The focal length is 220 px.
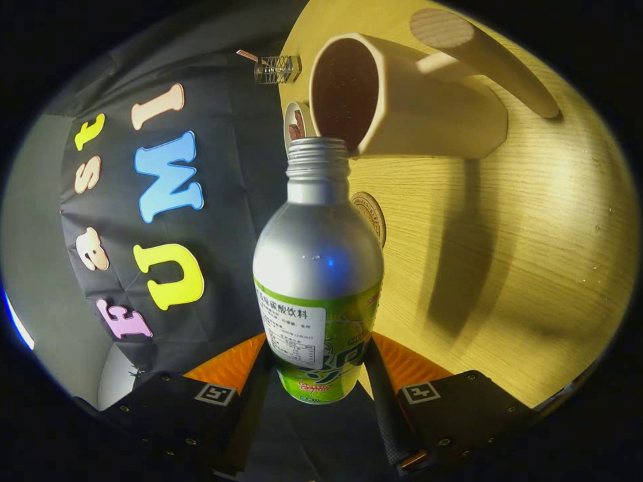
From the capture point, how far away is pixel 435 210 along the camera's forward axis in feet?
0.769

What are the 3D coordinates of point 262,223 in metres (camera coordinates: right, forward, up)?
(-0.204, 0.738, 0.069)

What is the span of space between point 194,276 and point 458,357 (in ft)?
2.717

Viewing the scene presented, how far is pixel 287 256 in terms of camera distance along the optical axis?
0.083 m

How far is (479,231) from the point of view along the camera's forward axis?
18.2 cm

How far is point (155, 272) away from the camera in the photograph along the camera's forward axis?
0.659 meters

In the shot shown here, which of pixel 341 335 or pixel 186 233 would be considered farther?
pixel 186 233

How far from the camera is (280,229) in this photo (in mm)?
88

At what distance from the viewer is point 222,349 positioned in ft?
2.657

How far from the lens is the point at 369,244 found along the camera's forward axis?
0.092 meters

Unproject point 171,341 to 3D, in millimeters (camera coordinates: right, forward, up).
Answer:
(-689, 731, -517)

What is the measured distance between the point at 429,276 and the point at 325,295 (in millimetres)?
236

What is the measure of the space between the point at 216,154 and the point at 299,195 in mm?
717

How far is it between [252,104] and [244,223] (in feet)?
1.653

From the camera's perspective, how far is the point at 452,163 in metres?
0.191

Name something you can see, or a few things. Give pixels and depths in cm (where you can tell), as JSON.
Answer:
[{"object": "pale wooden cylinder", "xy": [481, 53]}, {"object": "round brown coaster", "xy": [372, 215]}, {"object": "cream cup", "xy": [414, 100]}, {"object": "small clear holder", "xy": [277, 68]}, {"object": "wooden table", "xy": [521, 254]}, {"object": "bottle", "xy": [317, 268], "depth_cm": 8.1}]

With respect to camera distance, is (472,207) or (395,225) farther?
(395,225)

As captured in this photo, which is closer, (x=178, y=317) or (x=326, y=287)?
(x=326, y=287)
